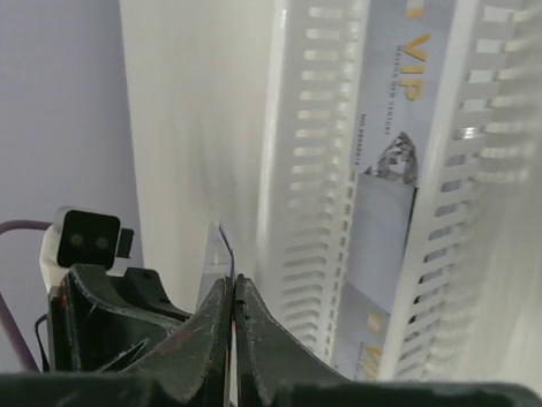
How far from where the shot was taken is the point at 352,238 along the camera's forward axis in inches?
9.52

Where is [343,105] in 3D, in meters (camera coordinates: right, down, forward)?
(0.037, -0.050, 0.236)

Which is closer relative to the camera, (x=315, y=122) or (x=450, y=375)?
(x=450, y=375)

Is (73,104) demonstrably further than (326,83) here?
Yes

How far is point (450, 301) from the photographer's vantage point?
0.662 feet

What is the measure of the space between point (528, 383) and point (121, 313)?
0.614 feet

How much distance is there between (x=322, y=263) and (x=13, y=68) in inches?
20.80

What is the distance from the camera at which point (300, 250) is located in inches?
10.19

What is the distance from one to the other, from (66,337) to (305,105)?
0.189 m

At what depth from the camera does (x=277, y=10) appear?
0.218 meters

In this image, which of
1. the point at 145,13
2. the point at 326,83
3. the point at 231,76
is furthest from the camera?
the point at 145,13

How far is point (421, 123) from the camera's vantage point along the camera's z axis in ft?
0.646

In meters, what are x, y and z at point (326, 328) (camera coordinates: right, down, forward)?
(0.033, 0.075, 0.271)

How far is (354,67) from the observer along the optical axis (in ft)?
0.743

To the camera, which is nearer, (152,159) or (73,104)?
(152,159)

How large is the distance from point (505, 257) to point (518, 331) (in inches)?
1.14

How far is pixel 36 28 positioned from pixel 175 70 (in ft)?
0.912

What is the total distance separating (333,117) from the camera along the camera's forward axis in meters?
0.241

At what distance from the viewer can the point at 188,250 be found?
478mm

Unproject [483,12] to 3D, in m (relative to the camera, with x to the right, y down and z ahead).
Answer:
(0.064, -0.058, 0.142)

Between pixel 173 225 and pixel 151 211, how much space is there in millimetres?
82

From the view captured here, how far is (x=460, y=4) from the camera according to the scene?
139mm

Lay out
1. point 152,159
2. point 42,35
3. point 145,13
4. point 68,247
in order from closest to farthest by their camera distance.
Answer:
1. point 68,247
2. point 145,13
3. point 152,159
4. point 42,35
